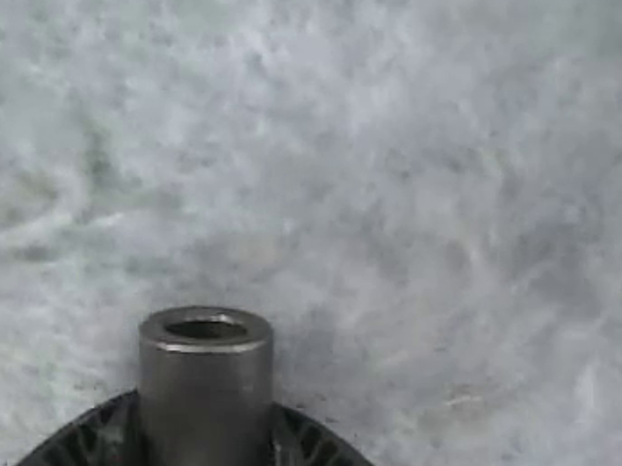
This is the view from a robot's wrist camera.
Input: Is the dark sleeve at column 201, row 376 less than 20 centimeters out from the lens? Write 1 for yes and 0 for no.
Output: 1
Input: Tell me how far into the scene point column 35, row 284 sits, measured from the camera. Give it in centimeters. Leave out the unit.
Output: 12.3
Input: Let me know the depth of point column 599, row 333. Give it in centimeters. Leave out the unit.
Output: 13.1
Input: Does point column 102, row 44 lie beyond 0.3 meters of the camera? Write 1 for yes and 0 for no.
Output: 0
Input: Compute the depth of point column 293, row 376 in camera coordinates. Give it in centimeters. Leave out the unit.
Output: 12.9
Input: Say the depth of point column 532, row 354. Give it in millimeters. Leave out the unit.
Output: 131
